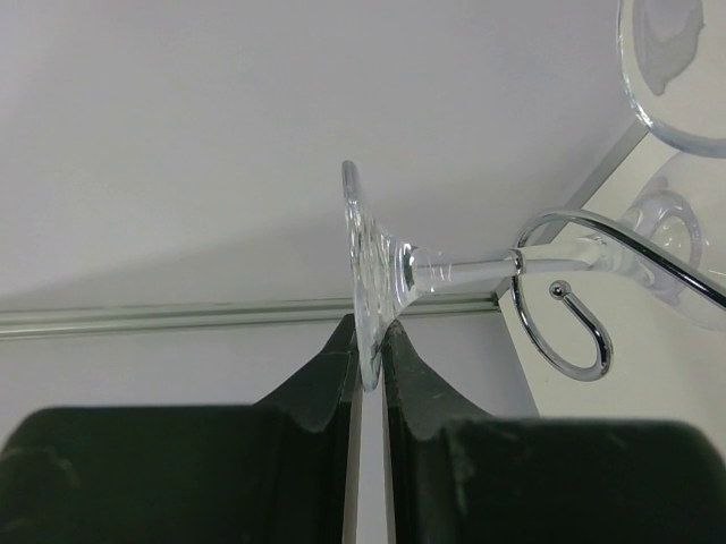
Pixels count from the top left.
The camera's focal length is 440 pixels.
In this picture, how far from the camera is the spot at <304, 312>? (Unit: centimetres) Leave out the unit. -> 71.7
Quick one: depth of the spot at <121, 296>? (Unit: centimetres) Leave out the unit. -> 64.0
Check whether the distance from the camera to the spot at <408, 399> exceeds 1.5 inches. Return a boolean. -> True
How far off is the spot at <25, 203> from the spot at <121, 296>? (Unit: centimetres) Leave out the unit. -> 20.3
